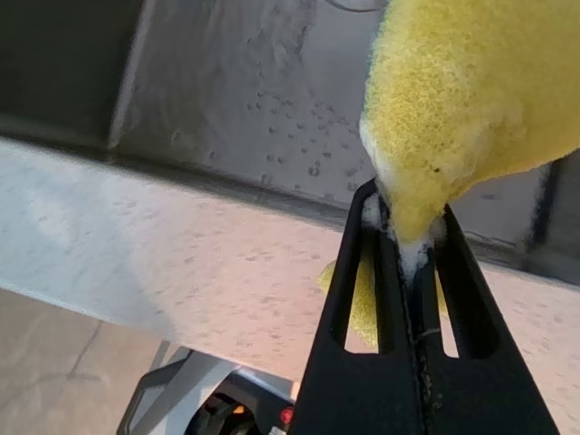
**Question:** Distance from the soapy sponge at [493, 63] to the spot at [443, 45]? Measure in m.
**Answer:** 0.009

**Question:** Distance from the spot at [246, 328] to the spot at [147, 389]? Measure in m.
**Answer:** 0.866

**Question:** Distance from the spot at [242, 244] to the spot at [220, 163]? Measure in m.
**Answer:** 0.257

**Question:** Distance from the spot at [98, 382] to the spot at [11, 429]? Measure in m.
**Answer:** 0.284

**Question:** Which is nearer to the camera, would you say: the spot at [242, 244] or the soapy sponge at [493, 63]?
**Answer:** soapy sponge at [493, 63]

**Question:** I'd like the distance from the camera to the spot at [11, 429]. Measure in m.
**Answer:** 1.478

